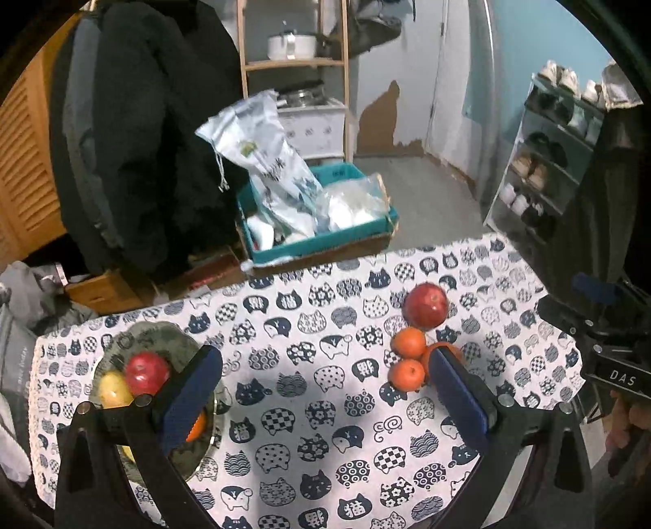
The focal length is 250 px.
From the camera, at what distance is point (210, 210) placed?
55.2 cm

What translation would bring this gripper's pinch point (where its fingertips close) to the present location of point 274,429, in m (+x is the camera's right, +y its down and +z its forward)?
(-0.058, 0.148, 0.119)

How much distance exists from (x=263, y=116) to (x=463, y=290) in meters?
0.56

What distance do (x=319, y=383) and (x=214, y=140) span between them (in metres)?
0.44

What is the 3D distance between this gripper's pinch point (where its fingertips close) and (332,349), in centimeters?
21.9

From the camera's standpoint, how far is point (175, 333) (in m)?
0.34

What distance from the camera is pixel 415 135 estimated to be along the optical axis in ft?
5.11

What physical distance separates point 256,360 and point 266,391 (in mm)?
45

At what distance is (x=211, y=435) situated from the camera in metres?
0.25

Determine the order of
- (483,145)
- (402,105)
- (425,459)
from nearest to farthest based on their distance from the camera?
(425,459) → (483,145) → (402,105)

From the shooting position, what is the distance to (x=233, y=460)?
0.23 m

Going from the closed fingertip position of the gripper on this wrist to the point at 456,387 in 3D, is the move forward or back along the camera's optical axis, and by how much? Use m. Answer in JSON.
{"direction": "back", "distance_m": 0.052}

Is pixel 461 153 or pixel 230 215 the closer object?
pixel 230 215

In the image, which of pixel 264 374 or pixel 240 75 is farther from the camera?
pixel 240 75

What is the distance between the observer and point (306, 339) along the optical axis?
345 millimetres

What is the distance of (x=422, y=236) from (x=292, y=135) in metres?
0.73

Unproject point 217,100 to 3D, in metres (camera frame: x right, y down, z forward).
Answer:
(-0.242, -0.396, 0.429)

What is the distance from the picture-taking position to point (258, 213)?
59.3 cm

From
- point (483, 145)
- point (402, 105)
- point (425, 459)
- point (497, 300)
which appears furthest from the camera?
point (402, 105)

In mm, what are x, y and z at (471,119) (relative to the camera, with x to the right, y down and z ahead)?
(983, -1027, 1205)

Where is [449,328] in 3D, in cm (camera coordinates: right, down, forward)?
(20.7, 8.9, 36.8)

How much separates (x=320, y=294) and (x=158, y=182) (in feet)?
1.40

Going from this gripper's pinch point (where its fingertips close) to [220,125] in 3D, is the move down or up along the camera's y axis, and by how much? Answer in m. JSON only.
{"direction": "up", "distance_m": 0.311}

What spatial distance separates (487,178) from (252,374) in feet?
5.11

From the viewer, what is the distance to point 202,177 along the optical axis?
48.4cm

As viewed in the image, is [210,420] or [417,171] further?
[417,171]

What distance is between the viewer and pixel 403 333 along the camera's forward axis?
1.070 feet
